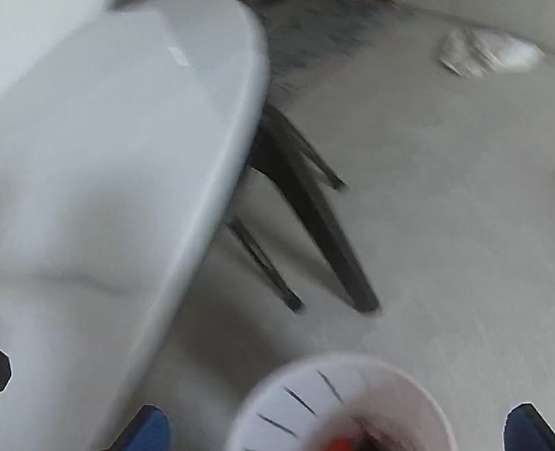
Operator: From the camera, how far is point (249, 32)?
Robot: 19 inches
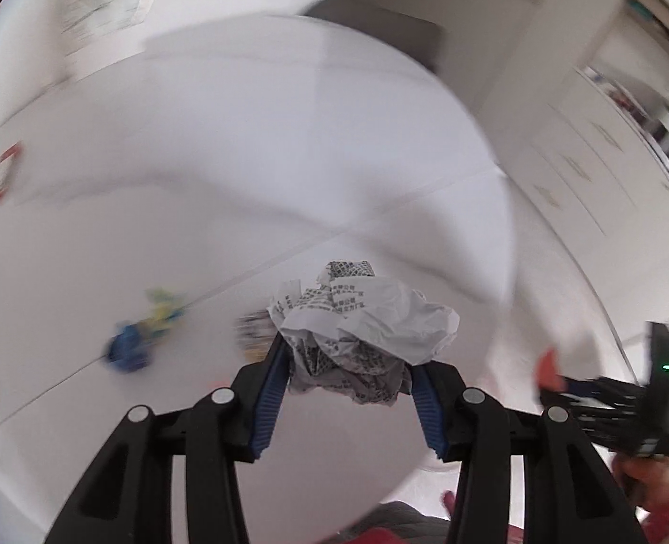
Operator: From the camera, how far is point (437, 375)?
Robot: 3 inches
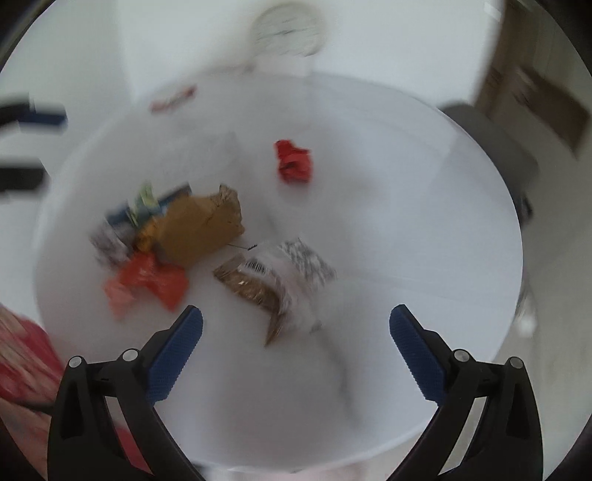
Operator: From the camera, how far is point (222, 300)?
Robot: 8 inches
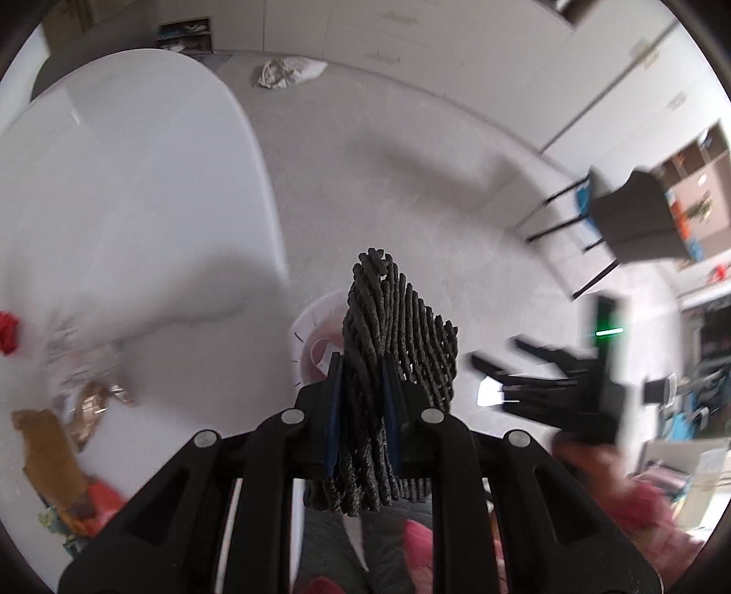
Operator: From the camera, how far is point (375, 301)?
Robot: 6 inches
